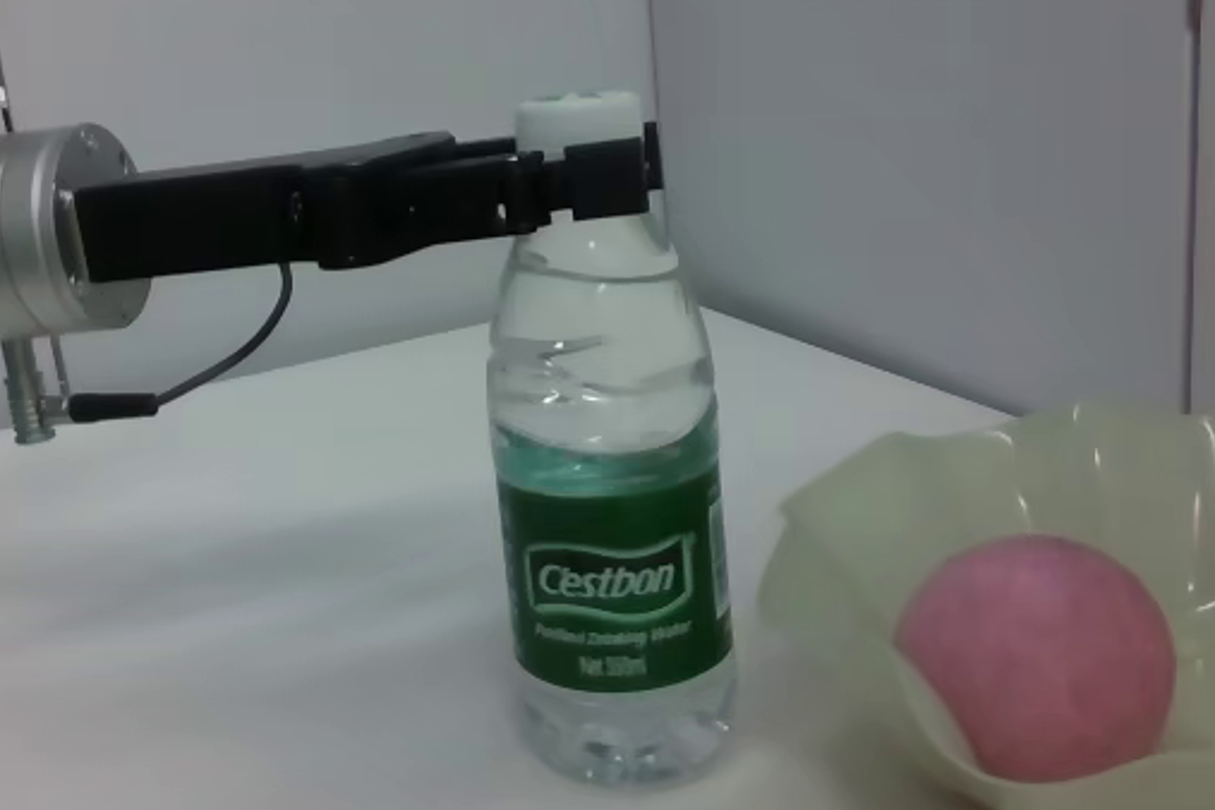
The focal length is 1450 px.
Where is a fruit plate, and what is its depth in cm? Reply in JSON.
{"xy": [1144, 487], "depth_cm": 44.1}
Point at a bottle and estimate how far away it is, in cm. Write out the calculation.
Location: (600, 382)
Edge pixels: (583, 221), (640, 781)
Apparent size = sqrt((640 - 583)^2 + (781 - 221)^2) = 563 px
Real size ≈ 14.6 cm
Distance from the camera = focal length * real size / apparent size = 1450 * 14.6 / 563 = 37.6 cm
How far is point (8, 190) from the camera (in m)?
0.37
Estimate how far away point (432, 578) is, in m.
0.51
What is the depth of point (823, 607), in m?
0.37
